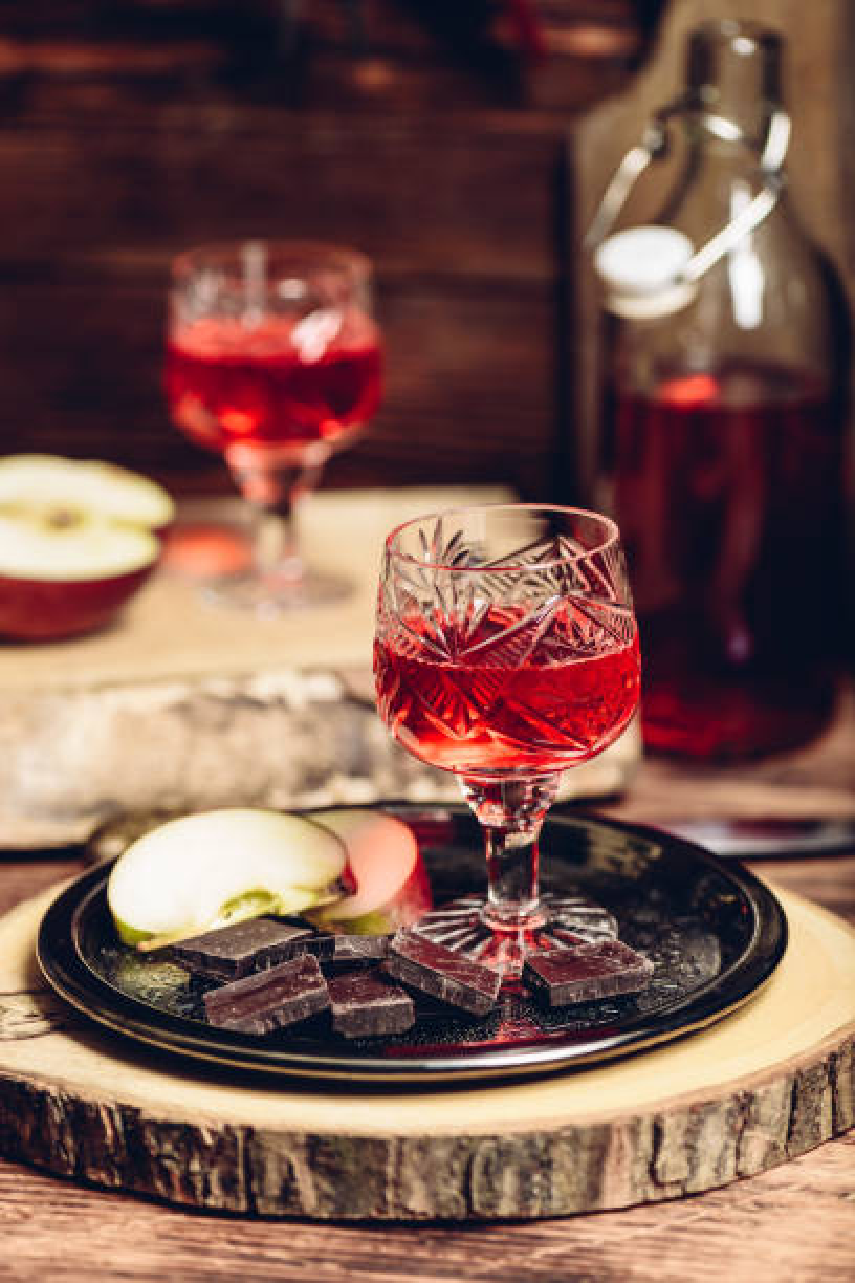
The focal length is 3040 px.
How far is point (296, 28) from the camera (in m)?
1.14
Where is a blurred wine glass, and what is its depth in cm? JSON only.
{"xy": [275, 388], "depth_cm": 101.1}
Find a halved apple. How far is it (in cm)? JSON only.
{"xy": [221, 873], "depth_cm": 79.4}
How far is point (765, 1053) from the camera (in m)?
0.74
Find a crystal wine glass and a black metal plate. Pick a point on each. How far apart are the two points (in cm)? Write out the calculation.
Crystal wine glass: at (506, 684), depth ≈ 75.7 cm
Black metal plate: at (447, 1049), depth ≈ 73.3 cm
Difference across the image ≈ 8.9 cm
Depth difference = 75.7 - 73.3 = 2.4 cm
Straight-line distance = √(difference across the image² + depth difference²) = √(8.9² + 2.4²) = 9.2 cm
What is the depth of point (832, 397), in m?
0.99
